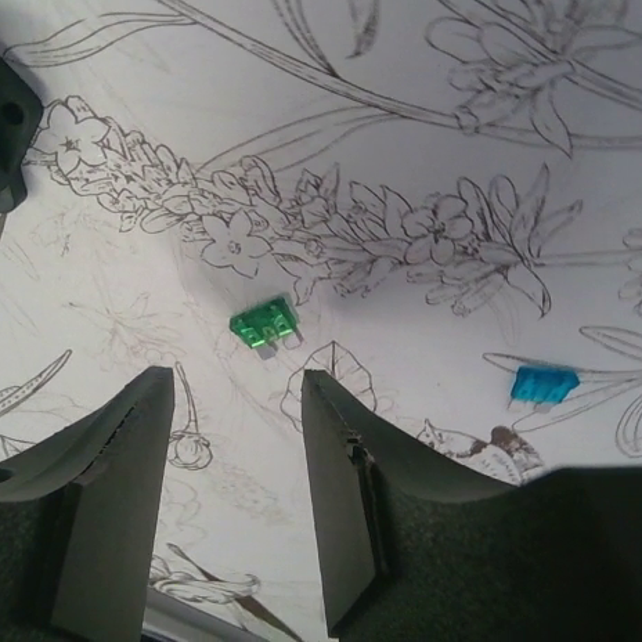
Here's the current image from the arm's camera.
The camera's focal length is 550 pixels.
Operator: For a two-finger grasp, how wide is the green fuse @ <266, 323> (inches)? Format: JSON
Robot: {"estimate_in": 0.5}
Operator: Estimate the physical length of the blue fuse @ <543, 386> from the picture. I need it in inches. Format: JSON
Robot: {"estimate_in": 0.8}
Operator: how far is the blue fuse @ <543, 386> from the green fuse @ <266, 323> in real life
I need it in inches. Format: JSON
Robot: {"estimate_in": 3.7}
